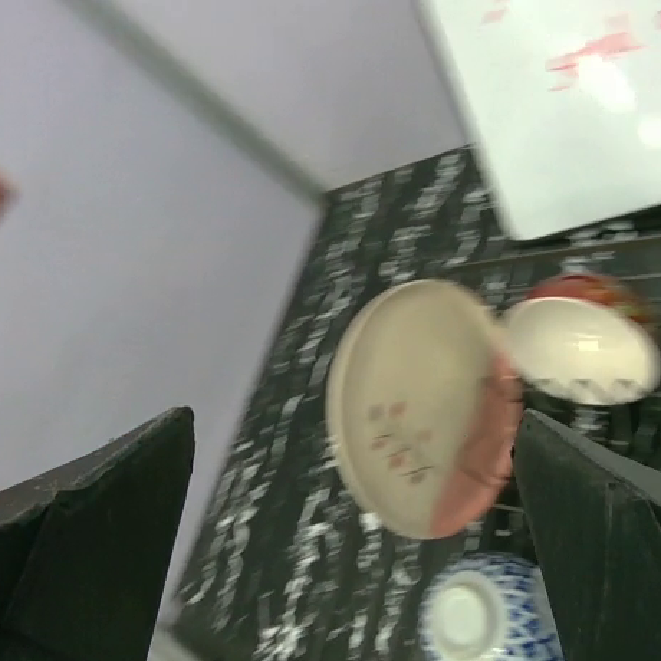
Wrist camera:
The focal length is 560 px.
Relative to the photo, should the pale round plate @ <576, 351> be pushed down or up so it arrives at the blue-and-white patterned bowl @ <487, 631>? Down.
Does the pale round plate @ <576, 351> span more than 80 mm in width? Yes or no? Yes.
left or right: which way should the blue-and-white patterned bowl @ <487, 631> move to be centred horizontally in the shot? Left.
